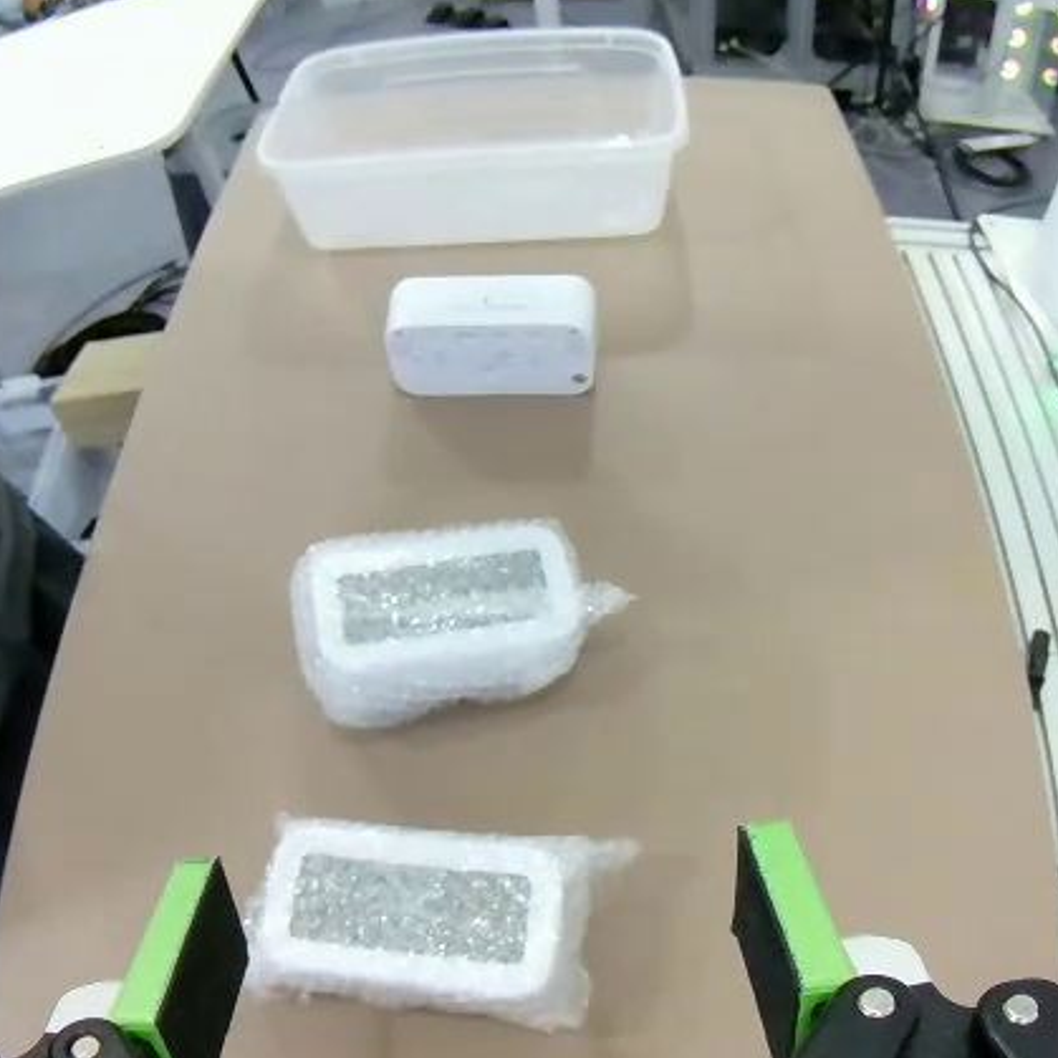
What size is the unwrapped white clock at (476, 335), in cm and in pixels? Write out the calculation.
Physical size: about 13.3 cm
Opposite edges: (385, 335), (594, 335)
Size in the image = 594 - 385 = 209 px
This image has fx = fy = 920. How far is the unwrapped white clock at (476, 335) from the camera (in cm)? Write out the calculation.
Distance from the camera = focal length * physical size / size in the image = 920 * 13.3 / 209 = 58.5 cm
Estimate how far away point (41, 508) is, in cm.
167.6
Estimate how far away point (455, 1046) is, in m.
0.415
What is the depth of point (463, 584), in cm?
47.5
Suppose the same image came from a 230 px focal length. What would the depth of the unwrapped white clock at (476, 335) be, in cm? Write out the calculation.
Distance from the camera = focal length * physical size / size in the image = 230 * 13.3 / 209 = 14.6 cm
